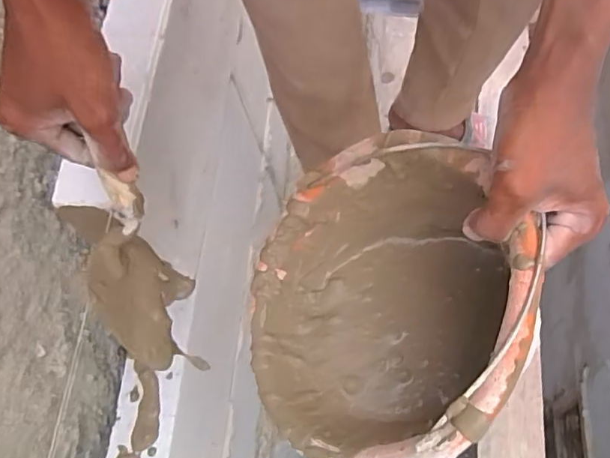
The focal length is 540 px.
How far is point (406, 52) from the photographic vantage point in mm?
1295

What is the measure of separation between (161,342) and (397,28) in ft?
3.358

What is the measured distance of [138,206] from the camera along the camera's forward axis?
506 millimetres

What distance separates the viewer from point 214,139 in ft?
2.773

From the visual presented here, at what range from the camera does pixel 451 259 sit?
19.47 inches

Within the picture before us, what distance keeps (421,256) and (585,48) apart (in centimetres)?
24.4

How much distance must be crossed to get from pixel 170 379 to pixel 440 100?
64.3 centimetres

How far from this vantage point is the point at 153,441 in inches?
26.42

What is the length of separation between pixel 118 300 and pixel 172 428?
0.237m

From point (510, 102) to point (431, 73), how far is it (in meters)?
0.626

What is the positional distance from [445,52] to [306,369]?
0.602 m

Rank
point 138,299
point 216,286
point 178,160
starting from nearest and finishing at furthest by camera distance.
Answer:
1. point 138,299
2. point 178,160
3. point 216,286

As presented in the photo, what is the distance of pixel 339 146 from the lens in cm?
72.5

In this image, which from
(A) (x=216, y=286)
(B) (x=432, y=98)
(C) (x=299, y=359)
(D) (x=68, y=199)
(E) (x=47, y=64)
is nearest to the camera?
(E) (x=47, y=64)

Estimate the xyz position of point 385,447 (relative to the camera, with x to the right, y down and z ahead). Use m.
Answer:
(0.056, 0.150, 0.353)

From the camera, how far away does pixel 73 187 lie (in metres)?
0.606

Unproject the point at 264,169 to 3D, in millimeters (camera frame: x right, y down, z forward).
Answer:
(-66, -110, 1099)

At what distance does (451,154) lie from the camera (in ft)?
1.249

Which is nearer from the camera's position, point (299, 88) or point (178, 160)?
point (299, 88)

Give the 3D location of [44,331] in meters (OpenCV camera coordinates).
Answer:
(-0.289, 0.122, 0.676)

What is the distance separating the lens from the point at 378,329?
1.557 ft

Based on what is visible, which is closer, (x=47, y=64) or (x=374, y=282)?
(x=47, y=64)

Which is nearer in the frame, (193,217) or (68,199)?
(68,199)
